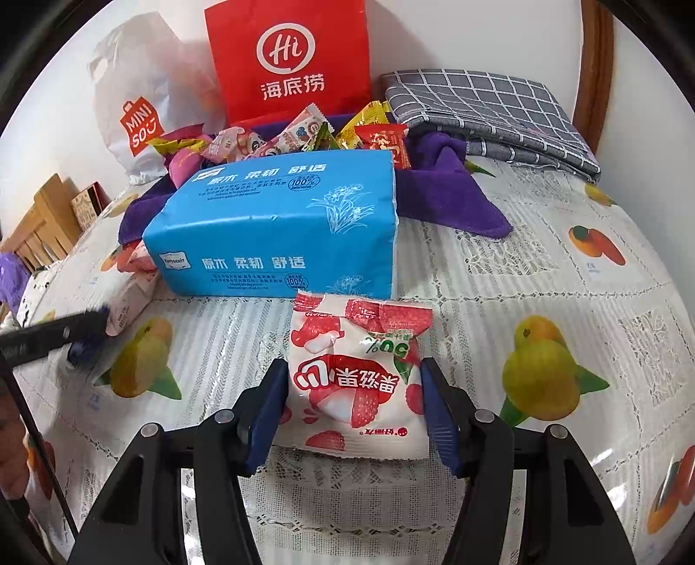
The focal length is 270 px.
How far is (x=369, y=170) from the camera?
0.438 ft

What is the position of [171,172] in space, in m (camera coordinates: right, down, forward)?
(-0.204, -0.138, 0.227)

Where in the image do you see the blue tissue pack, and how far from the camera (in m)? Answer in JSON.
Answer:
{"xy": [278, 234], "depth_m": 0.122}

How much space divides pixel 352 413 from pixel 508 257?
0.15 metres

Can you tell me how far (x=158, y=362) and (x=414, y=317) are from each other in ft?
0.50

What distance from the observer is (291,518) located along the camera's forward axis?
8.0 centimetres

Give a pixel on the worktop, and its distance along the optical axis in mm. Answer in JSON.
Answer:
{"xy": [499, 278], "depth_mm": 156}

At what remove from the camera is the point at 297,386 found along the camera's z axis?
10.4 centimetres

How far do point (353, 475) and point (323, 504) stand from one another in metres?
0.02

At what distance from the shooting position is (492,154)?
0.27m

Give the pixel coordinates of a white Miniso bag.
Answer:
(139, 95)

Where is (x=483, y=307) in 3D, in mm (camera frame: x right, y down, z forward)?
(76, 7, 143)

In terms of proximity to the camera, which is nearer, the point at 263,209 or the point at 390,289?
the point at 263,209

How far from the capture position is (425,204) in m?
0.19

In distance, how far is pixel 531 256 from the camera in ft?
0.55

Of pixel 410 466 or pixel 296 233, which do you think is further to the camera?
pixel 296 233

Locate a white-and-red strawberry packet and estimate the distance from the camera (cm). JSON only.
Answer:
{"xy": [358, 383], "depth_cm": 10.3}

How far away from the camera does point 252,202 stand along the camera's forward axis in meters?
0.12

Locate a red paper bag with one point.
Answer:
(291, 57)

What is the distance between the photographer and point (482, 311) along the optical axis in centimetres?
14.1

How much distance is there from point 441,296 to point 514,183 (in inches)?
8.04

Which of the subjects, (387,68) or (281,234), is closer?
(281,234)
